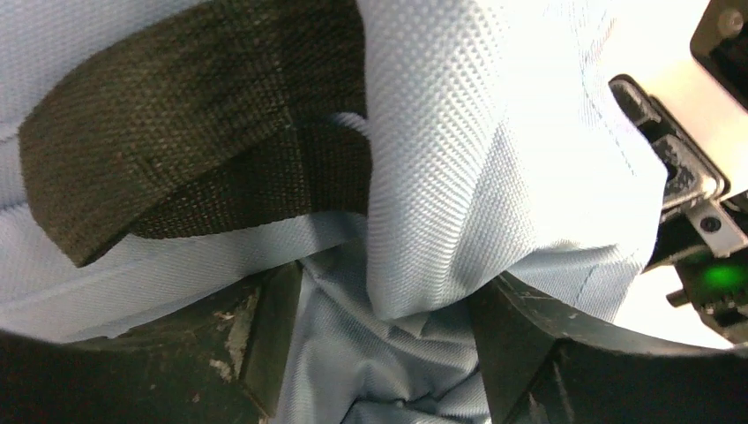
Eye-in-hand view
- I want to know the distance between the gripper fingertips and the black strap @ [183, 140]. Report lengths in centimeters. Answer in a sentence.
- The gap from the gripper tips to the black strap @ [183, 140] is around 8.8 centimeters.
